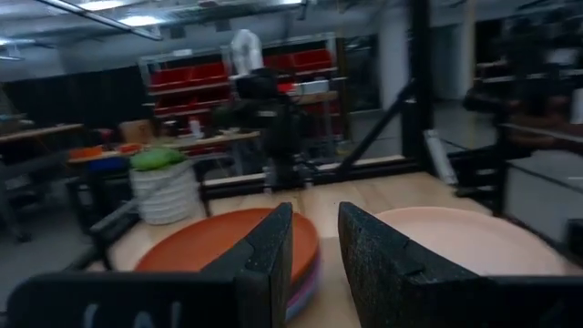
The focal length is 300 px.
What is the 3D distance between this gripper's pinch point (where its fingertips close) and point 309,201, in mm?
599

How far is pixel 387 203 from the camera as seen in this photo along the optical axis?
63.4 cm

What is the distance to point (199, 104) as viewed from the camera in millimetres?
4221

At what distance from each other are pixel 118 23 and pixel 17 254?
3258 millimetres

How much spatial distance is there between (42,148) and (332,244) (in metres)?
4.604

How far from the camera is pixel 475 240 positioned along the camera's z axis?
1.112 ft

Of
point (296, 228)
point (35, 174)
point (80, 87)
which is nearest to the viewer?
point (296, 228)

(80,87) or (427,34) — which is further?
(80,87)

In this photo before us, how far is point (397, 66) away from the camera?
4.531 metres

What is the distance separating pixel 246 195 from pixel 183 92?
387.4 centimetres

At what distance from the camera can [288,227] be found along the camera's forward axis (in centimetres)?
8.5

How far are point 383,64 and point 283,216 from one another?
493.9 cm

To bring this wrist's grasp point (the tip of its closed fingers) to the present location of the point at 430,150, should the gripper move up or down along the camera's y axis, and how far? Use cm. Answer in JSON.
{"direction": "up", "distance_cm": 6.1}

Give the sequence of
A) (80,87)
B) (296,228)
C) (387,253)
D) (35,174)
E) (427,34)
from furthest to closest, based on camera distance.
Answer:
1. (80,87)
2. (35,174)
3. (427,34)
4. (296,228)
5. (387,253)

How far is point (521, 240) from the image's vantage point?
0.971 feet

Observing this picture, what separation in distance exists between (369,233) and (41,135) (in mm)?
4762

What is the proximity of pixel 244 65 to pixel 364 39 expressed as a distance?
241.3 centimetres

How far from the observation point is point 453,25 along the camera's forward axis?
14.541 feet

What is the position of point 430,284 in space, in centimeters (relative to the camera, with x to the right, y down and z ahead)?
(2.4, 2.1, 5.1)

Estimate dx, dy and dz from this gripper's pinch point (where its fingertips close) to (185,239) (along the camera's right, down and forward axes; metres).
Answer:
(-0.148, 0.073, 0.264)

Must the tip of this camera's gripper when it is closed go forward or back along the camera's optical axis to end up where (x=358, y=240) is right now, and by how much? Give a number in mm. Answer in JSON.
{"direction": "back", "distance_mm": 26}

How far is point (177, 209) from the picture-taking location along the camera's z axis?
693 mm

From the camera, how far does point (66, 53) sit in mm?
4157

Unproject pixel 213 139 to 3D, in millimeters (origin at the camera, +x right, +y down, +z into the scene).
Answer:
(-870, -296, 3210)

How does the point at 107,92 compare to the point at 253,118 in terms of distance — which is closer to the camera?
the point at 253,118

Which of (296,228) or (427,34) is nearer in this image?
(296,228)

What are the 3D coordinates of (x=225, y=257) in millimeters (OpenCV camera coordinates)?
(-15, 20, 66)
